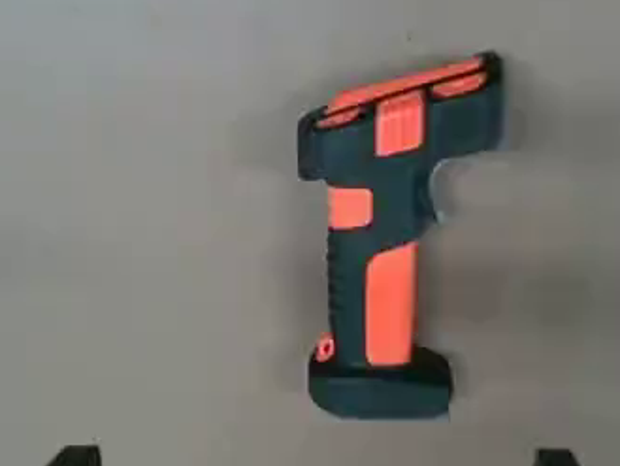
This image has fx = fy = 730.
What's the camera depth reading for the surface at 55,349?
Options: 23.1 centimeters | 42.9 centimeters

42.9 centimeters

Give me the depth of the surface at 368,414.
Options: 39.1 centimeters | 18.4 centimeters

39.1 centimeters

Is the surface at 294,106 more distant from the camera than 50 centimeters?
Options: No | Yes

No

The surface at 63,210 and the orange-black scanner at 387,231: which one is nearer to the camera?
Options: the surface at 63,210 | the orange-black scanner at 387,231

the orange-black scanner at 387,231

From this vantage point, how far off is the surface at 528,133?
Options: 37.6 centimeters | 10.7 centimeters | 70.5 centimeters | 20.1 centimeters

37.6 centimeters

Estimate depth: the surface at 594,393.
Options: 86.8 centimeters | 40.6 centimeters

40.6 centimeters

